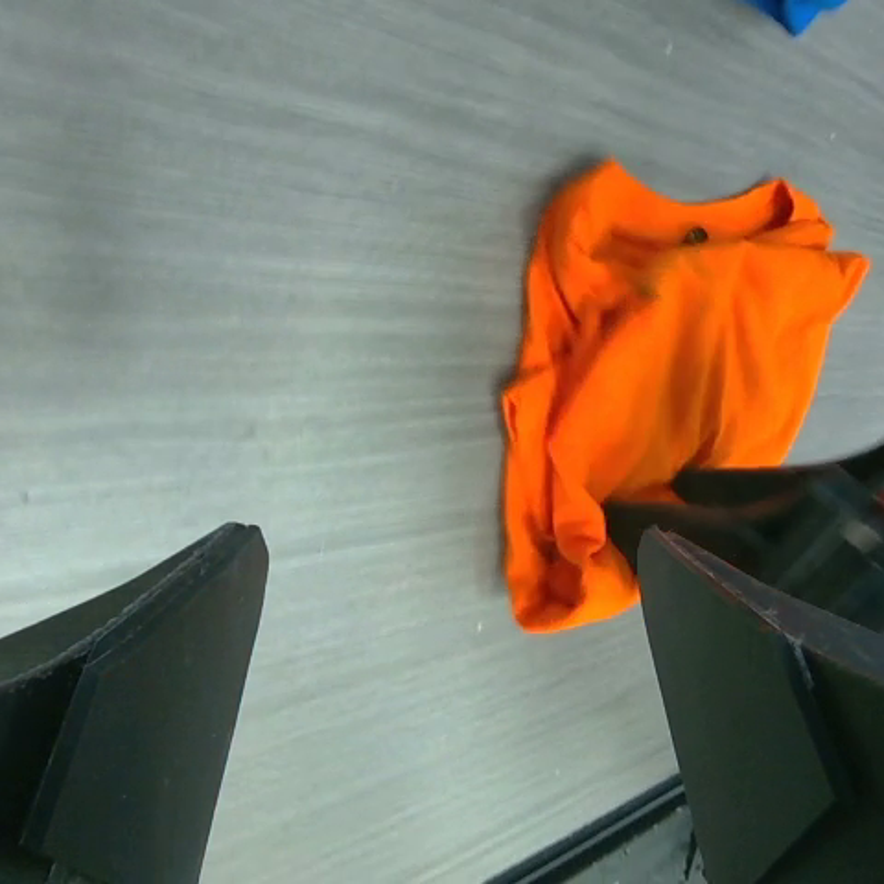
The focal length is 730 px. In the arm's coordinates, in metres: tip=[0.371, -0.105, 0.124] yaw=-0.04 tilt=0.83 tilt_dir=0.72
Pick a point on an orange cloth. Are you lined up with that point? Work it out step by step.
Orange cloth: at (678, 317)
Going straight down, the gripper lands at: (237, 411)
Error right in the image ≈ 0.192 m
Error up in the image ≈ 0.014 m
Image right, in the arm's axes = (cos(yaw), sin(yaw)) = (cos(-0.04), sin(-0.04)) = (0.999, -0.040)
Image up, in the arm's axes = (-sin(yaw), cos(yaw)) = (0.040, 0.999)
Move = error right · image right + error up · image up = 0.192 · (0.999, -0.040) + 0.014 · (0.040, 0.999) = (0.192, 0.006) m
Target = tip + move = (0.371, -0.105) + (0.192, 0.006) = (0.563, -0.099) m
Length of the move = √(0.192² + 0.006²) = 0.192 m
Lined up (within 0.02 m)? 0.192 ≥ 0.02, so no
